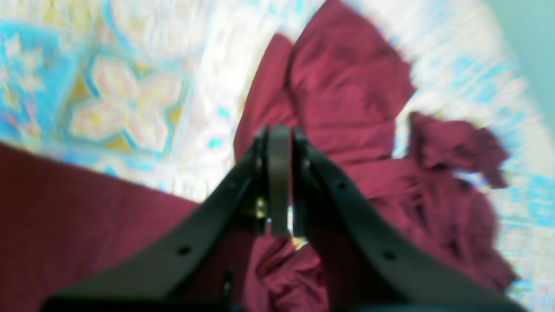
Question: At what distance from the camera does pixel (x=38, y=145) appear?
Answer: In camera coordinates, pixel (x=38, y=145) has a depth of 19.2 centimeters.

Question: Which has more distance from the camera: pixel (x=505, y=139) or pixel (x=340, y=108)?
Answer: Comparing how far pixel (x=340, y=108) and pixel (x=505, y=139) are from the camera, the farther is pixel (x=505, y=139).

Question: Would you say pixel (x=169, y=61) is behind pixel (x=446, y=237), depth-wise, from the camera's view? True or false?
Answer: False.

